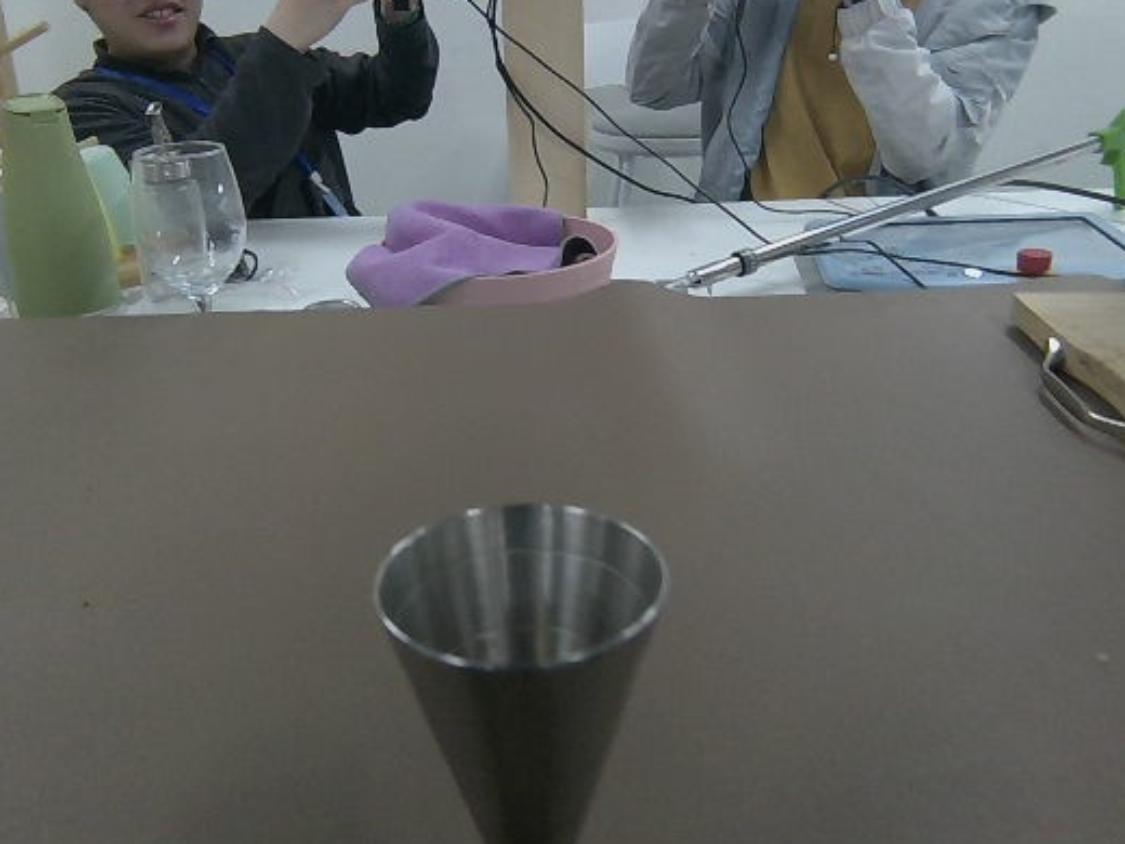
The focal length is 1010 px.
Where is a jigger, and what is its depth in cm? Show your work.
Pixel: (520, 611)
Edge pixels: (452, 773), (551, 505)
Apparent size = √((551 − 452)² + (773 − 505)²) = 286 px
Actual size ≈ 4.7 cm
Depth = focal length × actual size / apparent size = 1010 × 4.7 / 286 = 16.6 cm
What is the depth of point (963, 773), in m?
0.269
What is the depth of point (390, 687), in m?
0.310
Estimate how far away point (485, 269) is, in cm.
75.0
